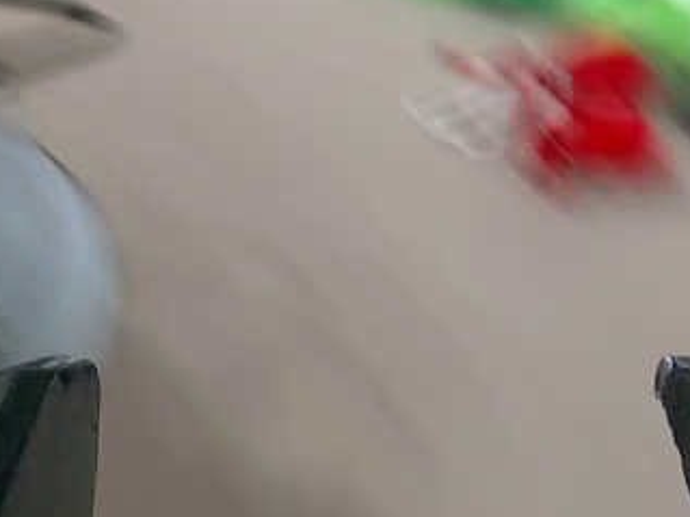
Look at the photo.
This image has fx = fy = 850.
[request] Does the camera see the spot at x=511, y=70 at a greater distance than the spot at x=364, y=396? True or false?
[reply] true
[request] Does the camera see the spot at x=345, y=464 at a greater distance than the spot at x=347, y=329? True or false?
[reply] false
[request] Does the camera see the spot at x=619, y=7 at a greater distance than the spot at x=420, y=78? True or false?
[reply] true
